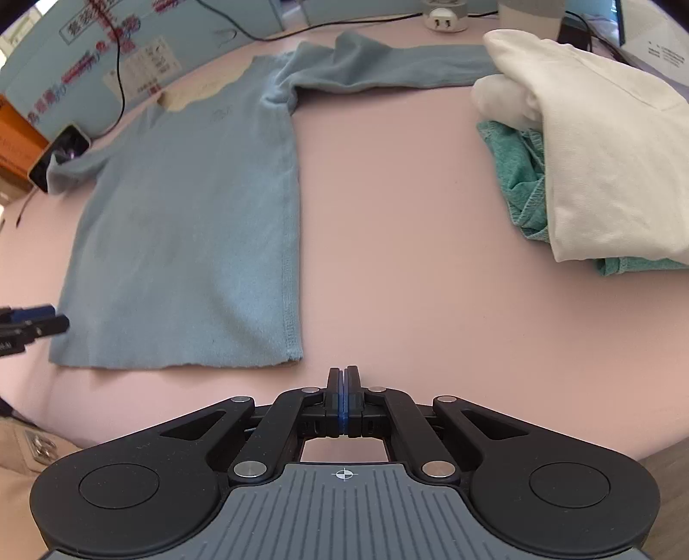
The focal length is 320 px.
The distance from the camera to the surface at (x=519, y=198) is 170 mm.
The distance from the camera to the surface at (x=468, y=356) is 164 mm.
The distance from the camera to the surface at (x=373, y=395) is 102 mm.
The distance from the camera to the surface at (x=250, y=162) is 242 mm.
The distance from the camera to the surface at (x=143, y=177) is 277 mm.
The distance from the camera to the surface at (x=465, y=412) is 82 mm.
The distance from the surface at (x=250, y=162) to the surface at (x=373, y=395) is 220 mm.
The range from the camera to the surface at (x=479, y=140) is 209 mm.
